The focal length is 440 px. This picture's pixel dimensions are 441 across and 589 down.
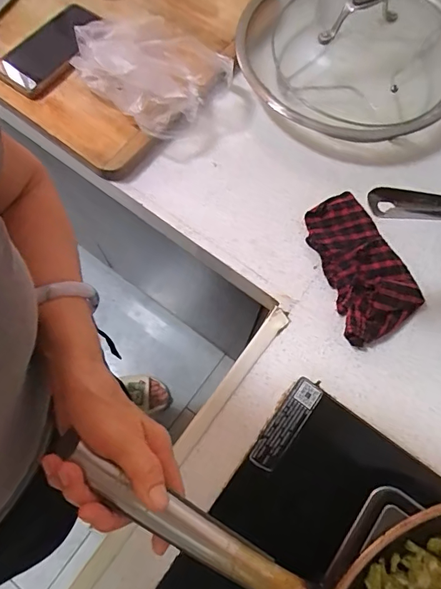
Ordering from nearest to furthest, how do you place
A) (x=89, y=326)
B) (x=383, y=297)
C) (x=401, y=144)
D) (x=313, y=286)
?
(x=89, y=326) < (x=383, y=297) < (x=313, y=286) < (x=401, y=144)

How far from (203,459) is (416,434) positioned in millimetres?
241

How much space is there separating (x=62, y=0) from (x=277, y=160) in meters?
0.410

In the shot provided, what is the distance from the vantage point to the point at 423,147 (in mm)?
593

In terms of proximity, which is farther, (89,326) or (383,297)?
(383,297)

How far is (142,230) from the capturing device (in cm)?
92.6

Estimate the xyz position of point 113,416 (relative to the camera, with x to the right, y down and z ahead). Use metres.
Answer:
(-0.074, 0.085, 0.303)

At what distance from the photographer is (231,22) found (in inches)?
24.95

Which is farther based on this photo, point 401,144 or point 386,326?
point 401,144

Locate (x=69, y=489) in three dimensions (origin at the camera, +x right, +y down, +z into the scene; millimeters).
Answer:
(-103, 132, 297)

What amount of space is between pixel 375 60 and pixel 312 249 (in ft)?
1.080

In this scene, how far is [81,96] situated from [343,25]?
0.356m

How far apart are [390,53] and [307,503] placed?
0.675 metres

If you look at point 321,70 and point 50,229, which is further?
point 321,70

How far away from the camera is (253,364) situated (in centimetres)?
51.1

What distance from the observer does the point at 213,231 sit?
56.0 cm

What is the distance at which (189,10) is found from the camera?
646 millimetres

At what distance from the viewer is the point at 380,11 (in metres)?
0.569

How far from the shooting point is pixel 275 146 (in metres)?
0.610

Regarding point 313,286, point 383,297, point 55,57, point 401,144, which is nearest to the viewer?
point 383,297

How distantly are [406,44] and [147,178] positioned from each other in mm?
426

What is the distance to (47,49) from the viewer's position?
1.358m

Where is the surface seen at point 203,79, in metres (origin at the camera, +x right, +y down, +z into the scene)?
(-0.021, -0.266, 0.543)
